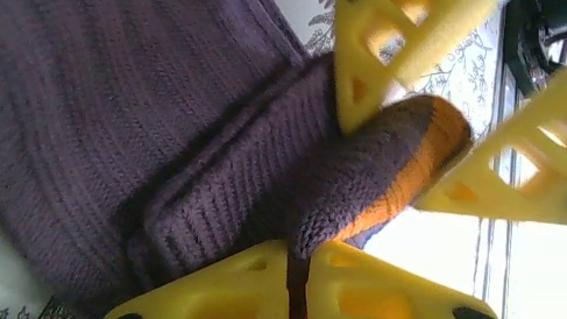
**Question:** Compute the distance from the fingertips to the purple socks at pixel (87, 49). Report lengths in mm. Tell me briefly.
**Answer:** roughly 61 mm

